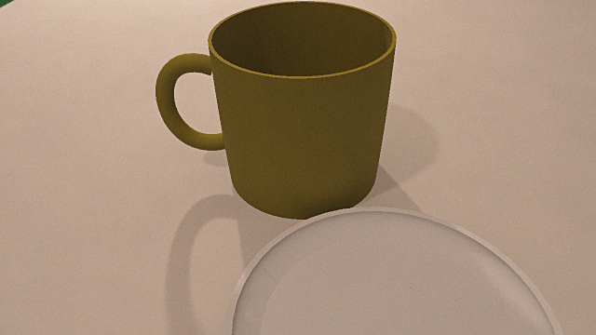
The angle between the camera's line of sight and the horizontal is 39°.
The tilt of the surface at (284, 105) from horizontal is 90°.
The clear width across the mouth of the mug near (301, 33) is 4 in.
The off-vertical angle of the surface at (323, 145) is 1°.
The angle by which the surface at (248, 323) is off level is 30°.
